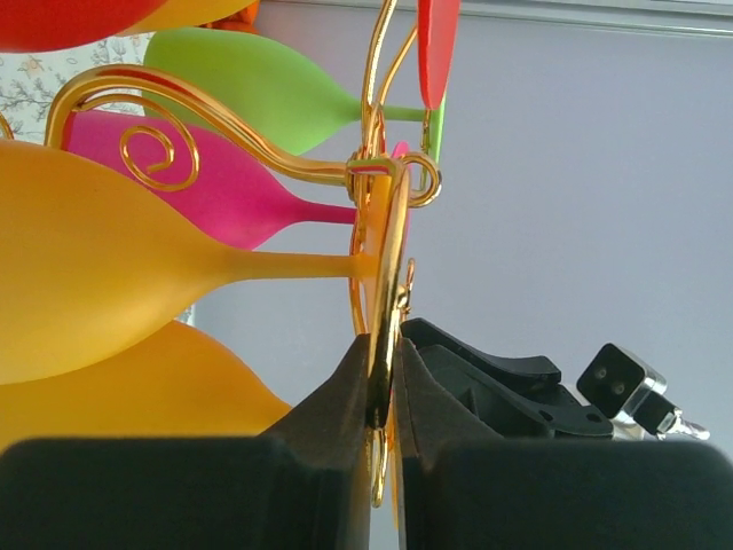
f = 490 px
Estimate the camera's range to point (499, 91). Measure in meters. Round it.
0.67 meters
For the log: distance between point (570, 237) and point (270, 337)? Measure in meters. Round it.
0.49 meters
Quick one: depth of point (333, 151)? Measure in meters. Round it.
0.73 meters
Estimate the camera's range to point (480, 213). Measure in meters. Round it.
0.71 meters
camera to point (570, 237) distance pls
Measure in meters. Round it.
0.69 meters
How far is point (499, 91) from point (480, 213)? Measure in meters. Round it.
0.17 meters
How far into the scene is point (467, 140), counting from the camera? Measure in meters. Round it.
0.69 meters
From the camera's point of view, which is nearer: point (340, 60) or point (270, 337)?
point (340, 60)
